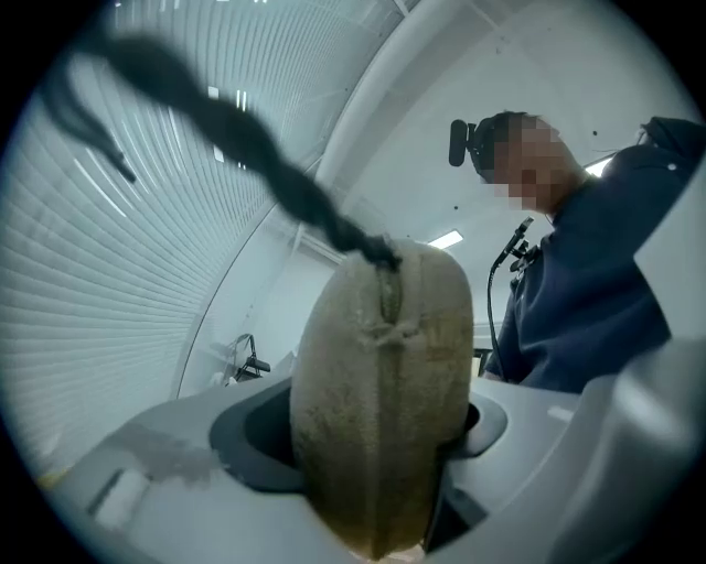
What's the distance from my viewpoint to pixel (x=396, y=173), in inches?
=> approx. 79.0 in
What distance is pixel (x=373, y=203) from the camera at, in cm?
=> approx. 260.8 cm
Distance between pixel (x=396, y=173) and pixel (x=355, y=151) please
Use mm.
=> approx. 629 mm
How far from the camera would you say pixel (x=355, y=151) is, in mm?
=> approx. 1882 mm
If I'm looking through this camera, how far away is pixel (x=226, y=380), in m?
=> approx. 1.554 m
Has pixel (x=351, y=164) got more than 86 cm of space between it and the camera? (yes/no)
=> yes
